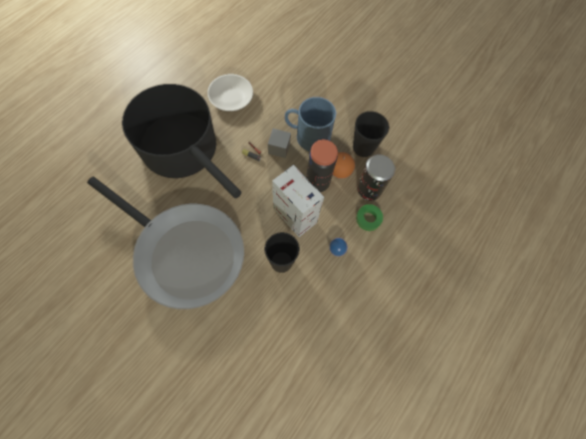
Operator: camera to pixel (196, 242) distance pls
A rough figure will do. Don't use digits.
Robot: Thirty-six inches.
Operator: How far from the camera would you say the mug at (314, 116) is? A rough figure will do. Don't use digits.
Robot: Forty inches.
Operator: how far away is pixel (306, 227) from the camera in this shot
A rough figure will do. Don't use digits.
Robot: Thirty-five inches.
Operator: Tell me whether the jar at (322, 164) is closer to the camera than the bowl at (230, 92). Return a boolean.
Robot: True
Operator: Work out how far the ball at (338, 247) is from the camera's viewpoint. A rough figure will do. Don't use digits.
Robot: Thirty-four inches.
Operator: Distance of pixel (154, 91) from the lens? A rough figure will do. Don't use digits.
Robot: Thirty-seven inches.
